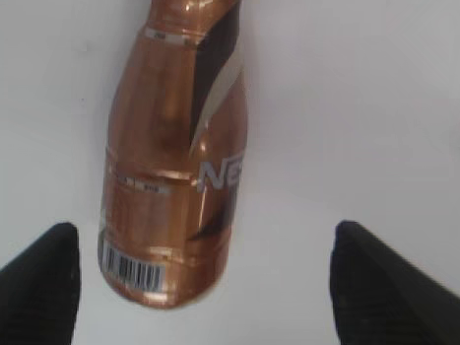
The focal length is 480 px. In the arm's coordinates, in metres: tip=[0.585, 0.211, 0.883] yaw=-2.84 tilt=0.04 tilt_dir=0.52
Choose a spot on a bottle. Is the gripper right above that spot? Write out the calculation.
Bottle: pixel (178, 116)
Where the gripper would land: (212, 156)
Gap right in the picture ≈ -0.013 m
Gap up in the picture ≈ 0.015 m
Picture right, in the arm's axes = (cos(yaw), sin(yaw)) = (cos(-2.84), sin(-2.84)) = (-0.955, -0.297)
Picture up, in the arm's axes = (-sin(yaw), cos(yaw)) = (0.297, -0.955)
Move = gap right × picture right + gap up × picture up = -0.013 × (-0.955, -0.297) + 0.015 × (0.297, -0.955) = (0.017, -0.010) m
New position = tip + move = (0.585, 0.211) + (0.017, -0.010) = (0.602, 0.201) m
Length of the move = √(0.017² + (-0.010)²) = 0.01972 m
Lined up (within 0.02 m)? 0.01972 < 0.02, so yes
